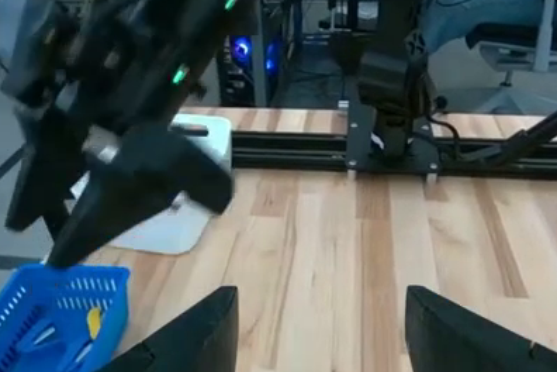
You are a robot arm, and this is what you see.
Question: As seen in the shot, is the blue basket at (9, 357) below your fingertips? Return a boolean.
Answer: true

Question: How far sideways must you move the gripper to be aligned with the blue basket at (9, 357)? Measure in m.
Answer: 0.260 left

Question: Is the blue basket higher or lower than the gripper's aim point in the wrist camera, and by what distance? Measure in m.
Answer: 0.197 down

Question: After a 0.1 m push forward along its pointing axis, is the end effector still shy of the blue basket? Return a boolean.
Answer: true

